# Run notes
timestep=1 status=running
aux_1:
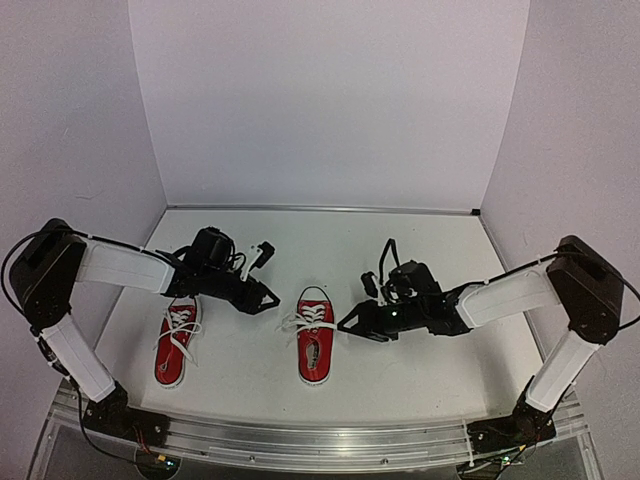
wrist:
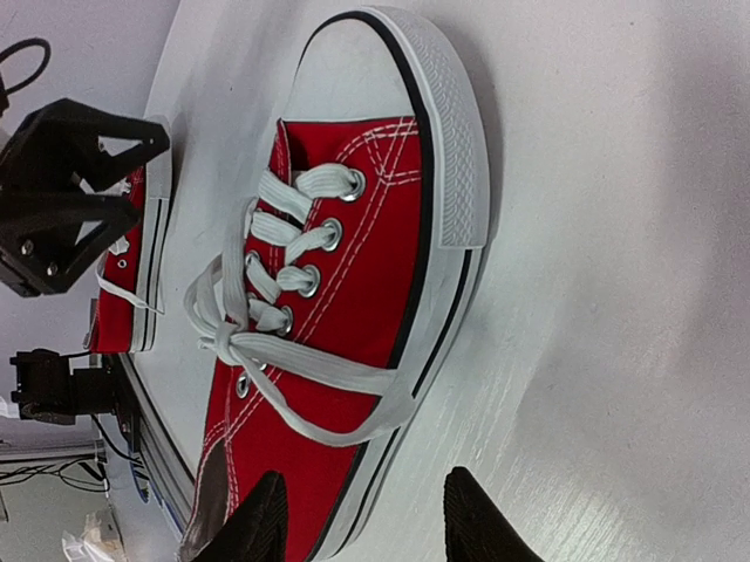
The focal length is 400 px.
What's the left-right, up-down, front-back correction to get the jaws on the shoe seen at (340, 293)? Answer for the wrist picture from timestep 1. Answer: 1.0 cm left, 3.2 cm up, 4.2 cm forward.
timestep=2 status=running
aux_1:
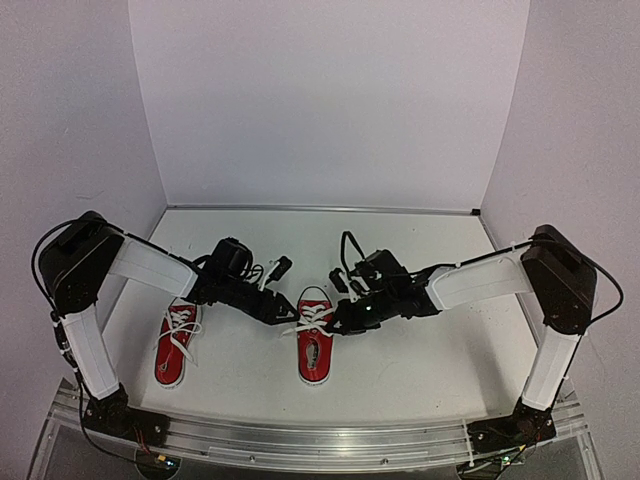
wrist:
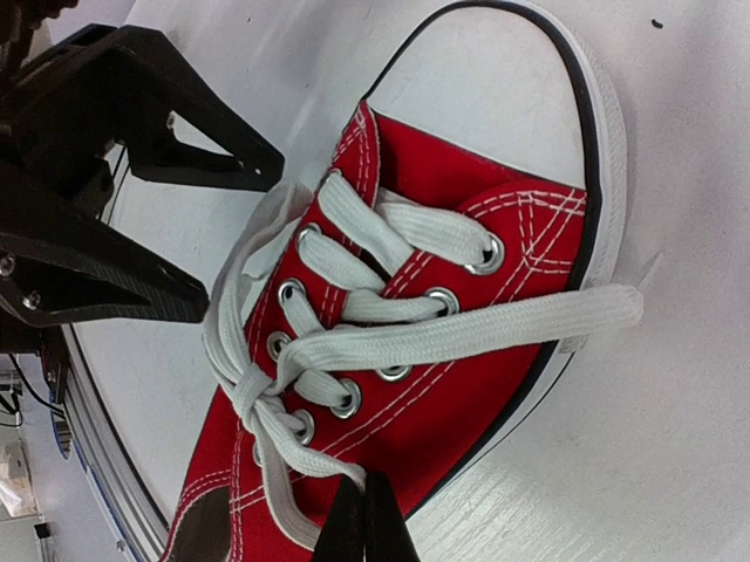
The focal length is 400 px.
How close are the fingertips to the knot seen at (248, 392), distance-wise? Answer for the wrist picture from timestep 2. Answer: Roughly 3.9 cm.
